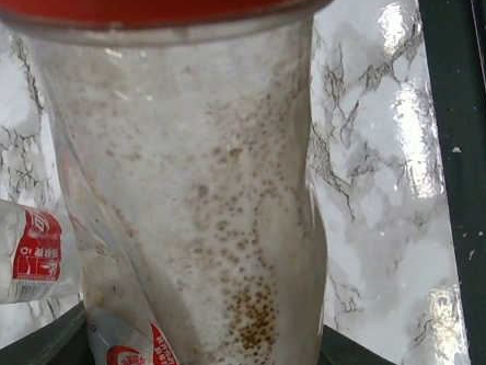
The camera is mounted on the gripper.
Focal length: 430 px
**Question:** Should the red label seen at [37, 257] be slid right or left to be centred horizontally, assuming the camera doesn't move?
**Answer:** right

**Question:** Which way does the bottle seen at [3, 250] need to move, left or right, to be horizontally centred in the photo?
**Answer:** right

